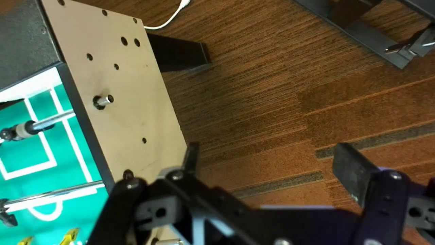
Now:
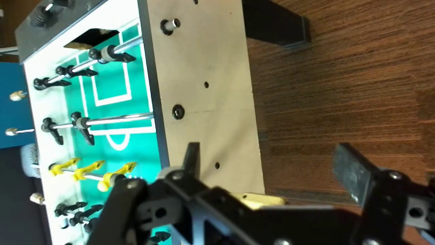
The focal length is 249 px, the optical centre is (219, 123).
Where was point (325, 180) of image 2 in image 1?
[249, 176]
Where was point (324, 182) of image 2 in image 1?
[248, 178]
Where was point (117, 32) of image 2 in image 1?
[22, 99]
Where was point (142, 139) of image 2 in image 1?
[79, 202]
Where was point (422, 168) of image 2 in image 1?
[313, 148]
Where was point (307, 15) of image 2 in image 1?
[203, 40]
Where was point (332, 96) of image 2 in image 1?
[239, 106]
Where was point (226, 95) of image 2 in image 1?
[162, 142]
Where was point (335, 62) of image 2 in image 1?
[235, 77]
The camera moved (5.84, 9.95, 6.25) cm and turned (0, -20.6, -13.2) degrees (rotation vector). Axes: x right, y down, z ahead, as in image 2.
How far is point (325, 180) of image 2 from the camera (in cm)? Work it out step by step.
Match in image 1: (249, 176)
Lens distortion: small
Corrected for the turn = (249, 176) rotated by (0, 20.6, 13.2) degrees = (332, 199)
Parallax in y = 199 − 180 = 19 px
Pixels from centre = 199 − 123 = 76 px
Depth = (focal length × move down − pixels from centre × move ahead) ÷ parallax = (249 × 9.95 − 76 × 6.25) ÷ 19 = (2477.55 − 475) ÷ 19 = 2002.55 ÷ 19 = 105.4 cm
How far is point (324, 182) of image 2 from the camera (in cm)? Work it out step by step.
Match in image 1: (248, 178)
Lens distortion: small
Corrected for the turn = (248, 178) rotated by (0, 20.6, 13.2) degrees = (331, 201)
Parallax in y = 201 − 182 = 19 px
Pixels from centre = 201 − 123 = 78 px
Depth = (focal length × move down − pixels from centre × move ahead) ÷ parallax = (249 × 9.95 − 78 × 6.25) ÷ 19 = (2477.55 − 487.5) ÷ 19 = 1990.05 ÷ 19 = 104.7 cm
